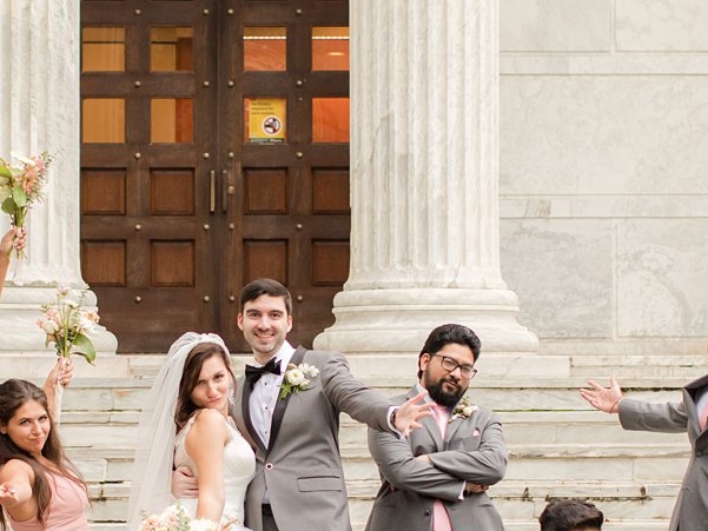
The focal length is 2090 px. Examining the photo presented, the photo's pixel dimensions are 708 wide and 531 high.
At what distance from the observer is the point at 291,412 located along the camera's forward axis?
27.6 feet

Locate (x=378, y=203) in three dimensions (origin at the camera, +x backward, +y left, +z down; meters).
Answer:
(-13.41, -0.16, -0.40)

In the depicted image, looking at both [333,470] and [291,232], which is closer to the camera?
[333,470]

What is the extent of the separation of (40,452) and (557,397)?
534cm

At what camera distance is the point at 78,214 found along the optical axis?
46.2 feet

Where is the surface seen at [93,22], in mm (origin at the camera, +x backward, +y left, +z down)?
(-16725, 2083, -1940)

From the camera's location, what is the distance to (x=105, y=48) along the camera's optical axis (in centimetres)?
1674

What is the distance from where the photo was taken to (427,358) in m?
8.38

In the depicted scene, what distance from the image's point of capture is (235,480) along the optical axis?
27.3 feet

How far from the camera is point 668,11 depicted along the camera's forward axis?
16.5 meters

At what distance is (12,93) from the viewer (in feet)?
43.9

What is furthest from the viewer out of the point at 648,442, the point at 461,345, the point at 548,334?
the point at 548,334

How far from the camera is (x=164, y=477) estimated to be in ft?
27.2

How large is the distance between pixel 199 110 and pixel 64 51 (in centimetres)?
316

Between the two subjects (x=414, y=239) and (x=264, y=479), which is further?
(x=414, y=239)

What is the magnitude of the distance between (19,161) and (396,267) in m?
4.09

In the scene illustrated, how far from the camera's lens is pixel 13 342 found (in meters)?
13.1

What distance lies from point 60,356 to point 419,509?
170cm

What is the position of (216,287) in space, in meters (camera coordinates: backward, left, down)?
(-16.55, 1.09, 0.18)

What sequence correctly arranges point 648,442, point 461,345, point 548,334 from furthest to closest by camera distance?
point 548,334 → point 648,442 → point 461,345

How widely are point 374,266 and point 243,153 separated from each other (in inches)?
136

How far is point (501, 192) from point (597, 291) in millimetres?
1085
